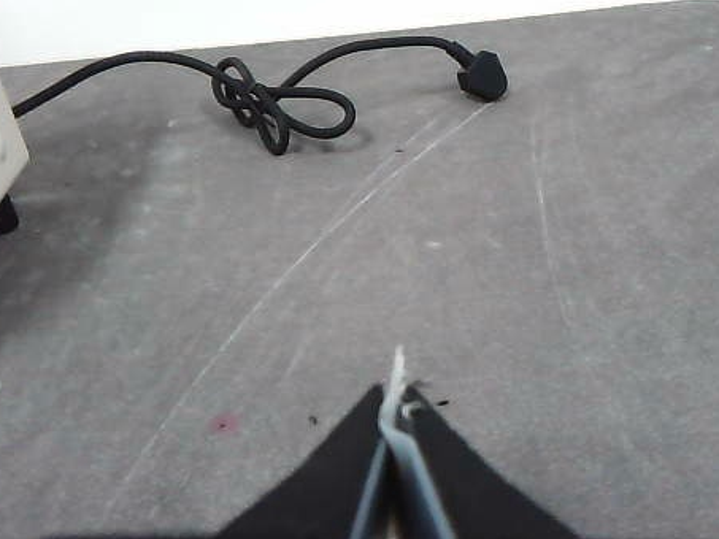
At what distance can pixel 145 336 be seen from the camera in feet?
1.111

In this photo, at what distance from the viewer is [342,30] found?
70.9 cm

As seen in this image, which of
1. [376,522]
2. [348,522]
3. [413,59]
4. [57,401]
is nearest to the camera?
[348,522]

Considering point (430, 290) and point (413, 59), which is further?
point (413, 59)

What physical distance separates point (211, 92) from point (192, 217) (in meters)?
0.208

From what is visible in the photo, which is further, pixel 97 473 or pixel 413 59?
pixel 413 59

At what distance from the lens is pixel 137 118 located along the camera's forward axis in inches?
22.31

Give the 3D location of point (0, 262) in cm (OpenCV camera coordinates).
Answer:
(-19.7, -0.4, 40.6)

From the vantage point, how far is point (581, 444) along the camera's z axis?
10.28 inches

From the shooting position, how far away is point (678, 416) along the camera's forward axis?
0.267 m

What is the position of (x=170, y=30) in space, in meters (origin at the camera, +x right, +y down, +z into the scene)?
(-0.183, -0.232, 0.706)

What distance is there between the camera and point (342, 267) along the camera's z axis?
37.1 cm

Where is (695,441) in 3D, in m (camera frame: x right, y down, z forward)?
(0.123, 0.063, 0.257)

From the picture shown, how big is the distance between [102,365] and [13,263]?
11.8cm

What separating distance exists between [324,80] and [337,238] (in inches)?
9.93

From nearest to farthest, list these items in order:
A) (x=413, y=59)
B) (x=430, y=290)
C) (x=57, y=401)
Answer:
(x=57, y=401) → (x=430, y=290) → (x=413, y=59)

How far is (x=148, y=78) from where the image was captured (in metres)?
0.643

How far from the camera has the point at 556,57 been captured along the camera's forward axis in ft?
1.960

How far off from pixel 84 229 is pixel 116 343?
118 millimetres

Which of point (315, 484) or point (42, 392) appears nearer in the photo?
point (315, 484)

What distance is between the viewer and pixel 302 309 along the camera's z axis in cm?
34.5

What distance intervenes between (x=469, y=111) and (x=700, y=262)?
9.00 inches

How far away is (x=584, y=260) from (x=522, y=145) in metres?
0.139
